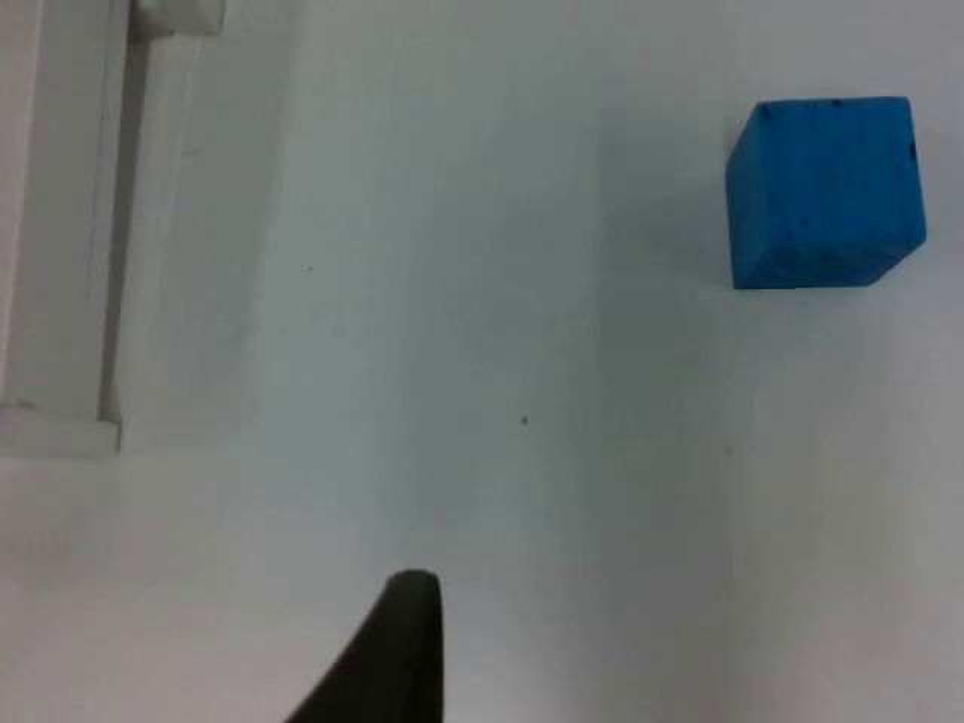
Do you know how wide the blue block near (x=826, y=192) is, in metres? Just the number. 0.068
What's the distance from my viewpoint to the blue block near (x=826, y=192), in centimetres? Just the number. 29.2
